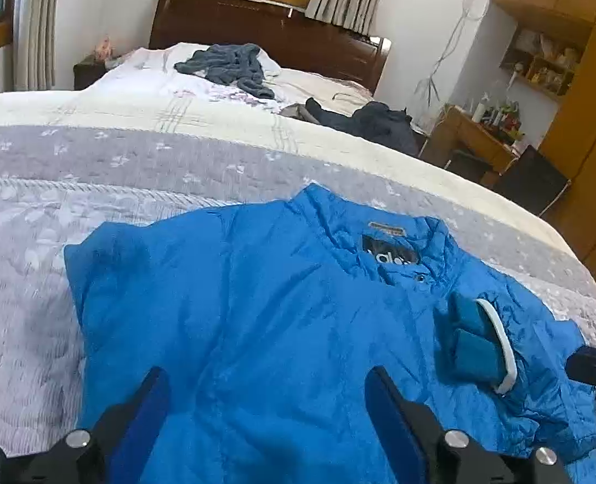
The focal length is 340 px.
### Which is farther away in this picture, the wooden headboard near (x=266, y=23) or point (x=310, y=273)? Use a full sentence.
Between point (x=310, y=273) and the wooden headboard near (x=266, y=23), the one that lies farther from the camera is the wooden headboard near (x=266, y=23).

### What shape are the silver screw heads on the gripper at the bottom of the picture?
Round

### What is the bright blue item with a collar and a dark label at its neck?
A jacket

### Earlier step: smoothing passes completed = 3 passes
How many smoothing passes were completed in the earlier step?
3 passes

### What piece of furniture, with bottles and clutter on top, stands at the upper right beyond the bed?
A wooden desk

